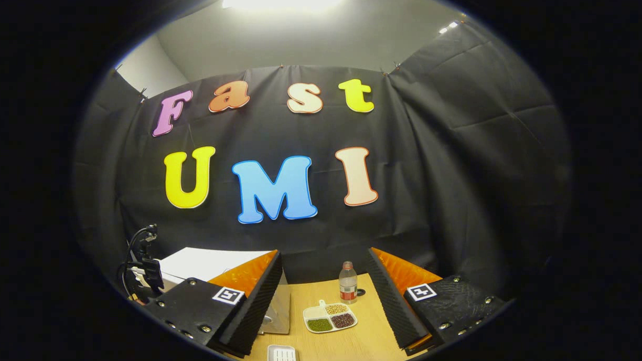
Operator: Estimate the distance between the camera and pixel (332, 94).
Options: 1.382 m | 0.478 m | 0.813 m | 0.282 m
Robot: 0.813 m
Operator: Camera distance of pixel (252, 106)?
Options: 0.707 m | 1.011 m
Robot: 0.707 m
Operator: Seen from the camera, which is farther off, pixel (378, 95) or pixel (456, 225)?
Options: pixel (456, 225) | pixel (378, 95)
Robot: pixel (378, 95)
Operator: what is distance of pixel (254, 266) to the camera
Options: 0.065 m | 0.039 m | 0.023 m | 0.110 m
Robot: 0.110 m
